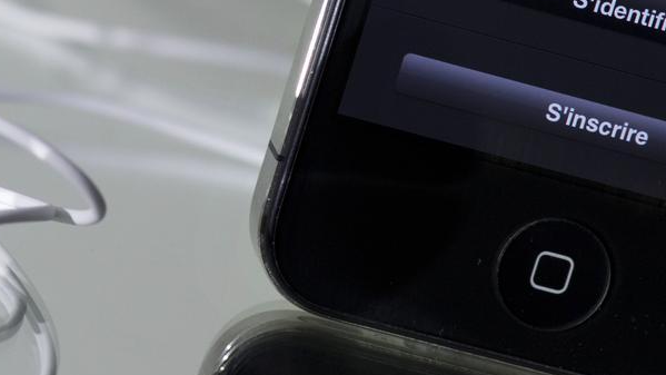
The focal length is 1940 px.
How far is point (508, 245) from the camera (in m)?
0.208
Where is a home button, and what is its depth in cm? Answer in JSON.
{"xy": [553, 274], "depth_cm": 20.7}
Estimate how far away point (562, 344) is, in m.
0.209
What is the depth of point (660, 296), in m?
0.209
